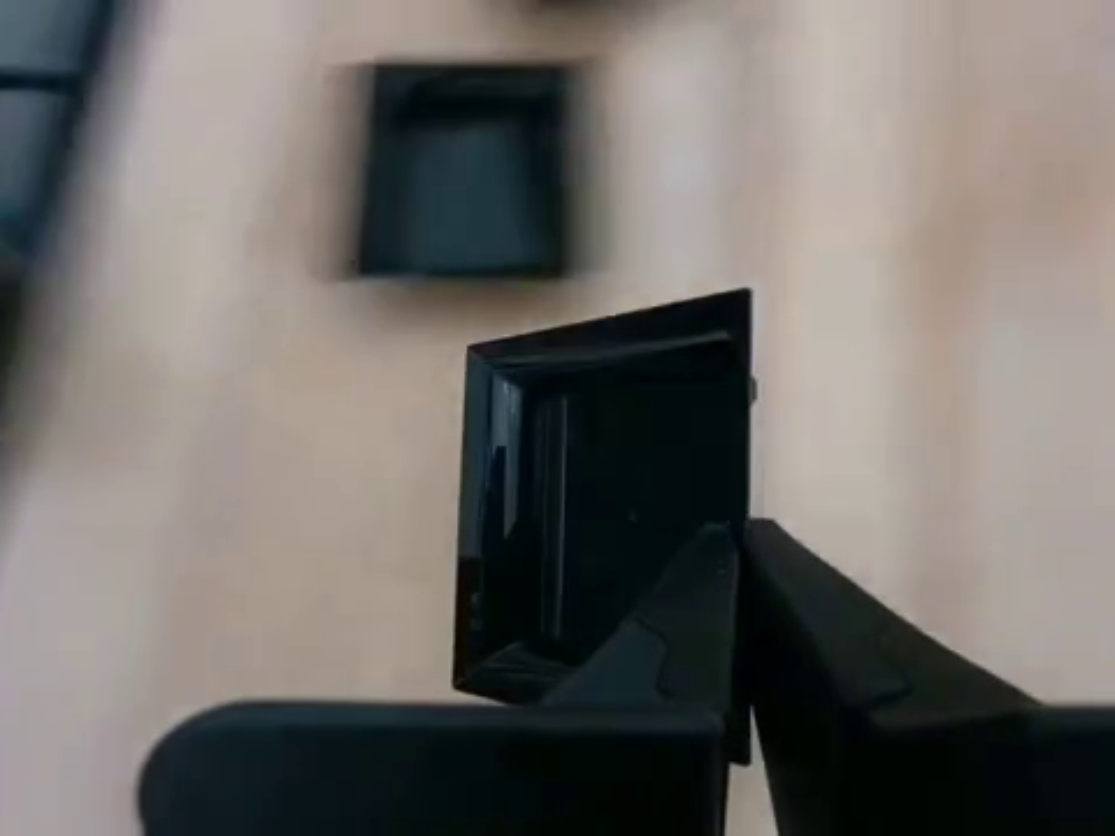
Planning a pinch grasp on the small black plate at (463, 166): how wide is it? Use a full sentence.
The physical width of the small black plate at (463, 166) comes out to 5.0 centimetres.
